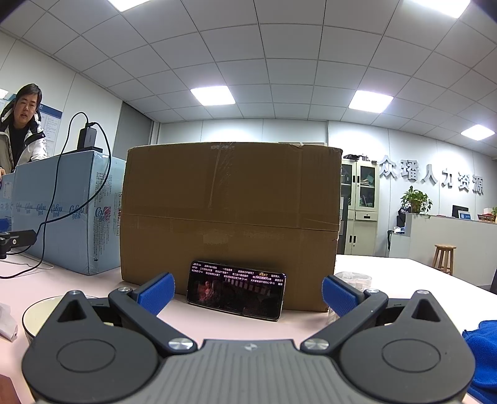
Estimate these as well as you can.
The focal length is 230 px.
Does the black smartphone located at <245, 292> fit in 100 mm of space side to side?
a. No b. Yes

b.

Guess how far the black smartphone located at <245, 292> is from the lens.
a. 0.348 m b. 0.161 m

a.

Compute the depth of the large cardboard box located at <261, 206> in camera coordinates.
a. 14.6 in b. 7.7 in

a.

